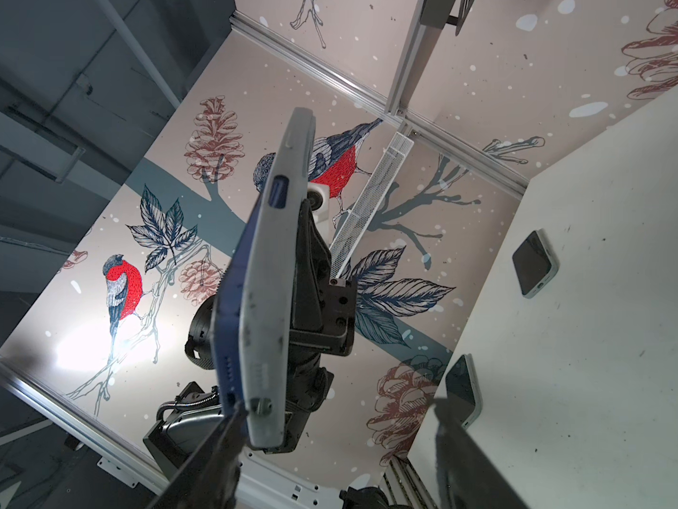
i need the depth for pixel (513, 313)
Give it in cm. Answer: Around 59.7 cm
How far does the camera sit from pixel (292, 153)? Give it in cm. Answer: Around 13.5 cm
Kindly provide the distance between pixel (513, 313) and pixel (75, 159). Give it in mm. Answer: Around 2785 mm
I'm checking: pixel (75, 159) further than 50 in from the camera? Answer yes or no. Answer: Yes
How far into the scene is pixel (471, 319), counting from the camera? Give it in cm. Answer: Around 75.1 cm
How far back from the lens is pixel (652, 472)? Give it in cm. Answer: Around 27.8 cm
